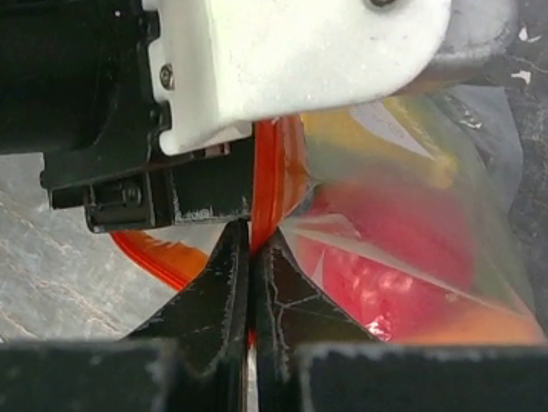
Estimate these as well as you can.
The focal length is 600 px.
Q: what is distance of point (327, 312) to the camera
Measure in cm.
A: 9.2
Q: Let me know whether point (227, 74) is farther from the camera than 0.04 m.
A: Yes
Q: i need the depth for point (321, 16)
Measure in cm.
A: 8.4
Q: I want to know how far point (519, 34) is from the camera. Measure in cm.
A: 35.0
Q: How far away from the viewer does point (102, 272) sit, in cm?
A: 39.8
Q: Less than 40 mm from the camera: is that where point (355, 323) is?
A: No
